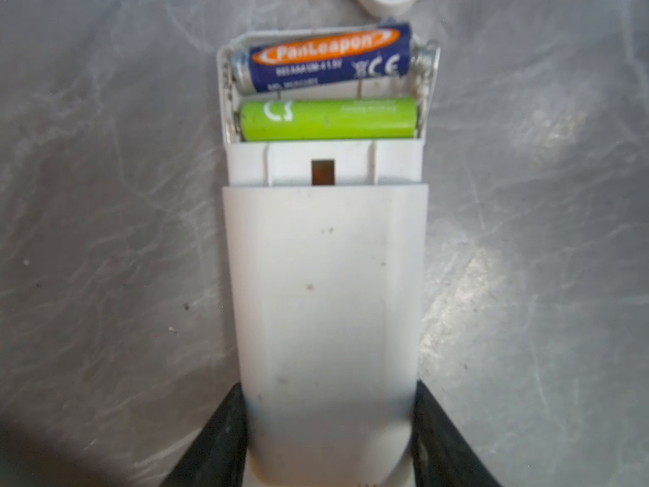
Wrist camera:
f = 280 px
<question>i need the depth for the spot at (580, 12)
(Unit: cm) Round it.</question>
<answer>7 centimeters</answer>
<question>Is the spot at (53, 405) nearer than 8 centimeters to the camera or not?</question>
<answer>No</answer>
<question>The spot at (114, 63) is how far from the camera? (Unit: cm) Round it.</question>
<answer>8 centimeters</answer>
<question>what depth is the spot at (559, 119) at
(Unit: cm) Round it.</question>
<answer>8 centimeters</answer>
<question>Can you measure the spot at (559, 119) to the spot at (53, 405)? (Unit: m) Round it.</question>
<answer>0.19 meters</answer>
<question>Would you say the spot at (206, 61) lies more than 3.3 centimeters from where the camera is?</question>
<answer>Yes</answer>
